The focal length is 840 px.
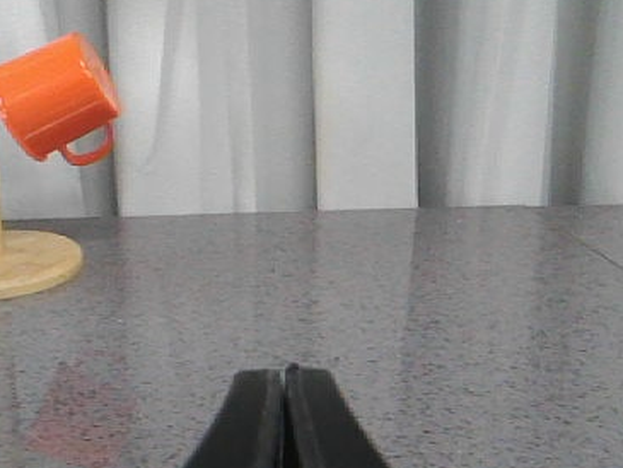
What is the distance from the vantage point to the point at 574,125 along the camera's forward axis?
807mm

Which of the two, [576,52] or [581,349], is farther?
[576,52]

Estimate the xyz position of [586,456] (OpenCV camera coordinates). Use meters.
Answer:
(0.124, 0.100, 0.387)

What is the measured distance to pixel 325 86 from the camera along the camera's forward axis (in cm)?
74.3

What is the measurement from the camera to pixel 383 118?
0.76 meters

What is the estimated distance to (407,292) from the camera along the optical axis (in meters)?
0.58

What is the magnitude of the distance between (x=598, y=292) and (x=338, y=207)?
26.6cm

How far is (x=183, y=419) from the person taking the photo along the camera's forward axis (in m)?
0.41

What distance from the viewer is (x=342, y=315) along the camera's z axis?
1.784ft

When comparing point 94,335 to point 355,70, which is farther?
point 355,70

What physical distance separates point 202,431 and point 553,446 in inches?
6.45

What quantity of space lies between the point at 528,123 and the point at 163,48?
334 millimetres

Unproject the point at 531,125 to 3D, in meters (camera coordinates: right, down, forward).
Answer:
(0.200, -0.098, 0.773)

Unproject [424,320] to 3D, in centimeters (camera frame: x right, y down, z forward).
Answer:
(7.1, 5.5, 53.7)

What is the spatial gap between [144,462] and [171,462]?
0.01m

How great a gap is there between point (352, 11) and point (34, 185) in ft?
1.05

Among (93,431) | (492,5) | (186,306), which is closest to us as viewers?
(93,431)

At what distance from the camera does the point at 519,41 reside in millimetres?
744

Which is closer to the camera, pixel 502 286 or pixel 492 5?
pixel 502 286

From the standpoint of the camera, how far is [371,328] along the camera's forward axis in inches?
20.61

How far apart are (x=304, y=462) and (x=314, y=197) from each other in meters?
0.71

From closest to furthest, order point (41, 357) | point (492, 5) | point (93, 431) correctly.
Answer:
1. point (93, 431)
2. point (41, 357)
3. point (492, 5)

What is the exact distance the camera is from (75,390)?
436mm
